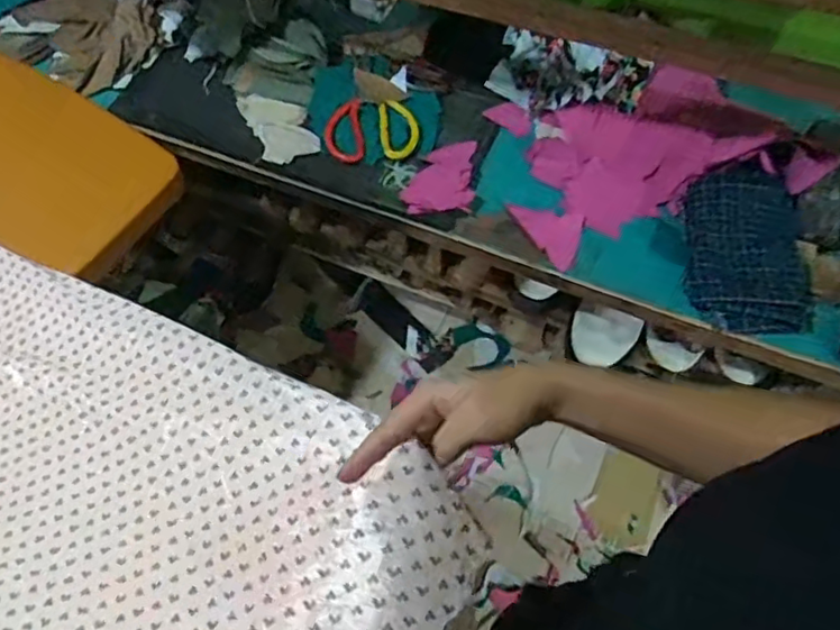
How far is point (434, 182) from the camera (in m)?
0.916
